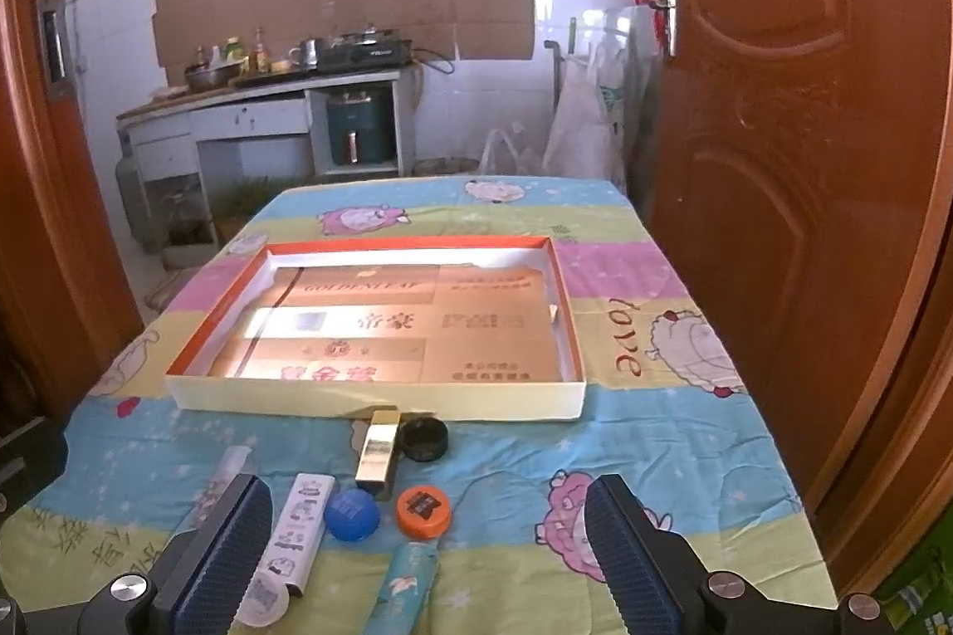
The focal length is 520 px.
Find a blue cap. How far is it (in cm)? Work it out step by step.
Position in the image: (351, 512)
Opposite edges: (331, 495), (370, 534)
Apparent span = √((370 − 331)² + (534 − 495)²) = 55 px
True span ≈ 3.0 cm
Depth = focal length × true span ÷ apparent span = 520 × 3.0 ÷ 55 = 28.4 cm
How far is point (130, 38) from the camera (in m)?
1.929
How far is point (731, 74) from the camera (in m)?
0.679
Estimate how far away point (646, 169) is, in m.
1.552
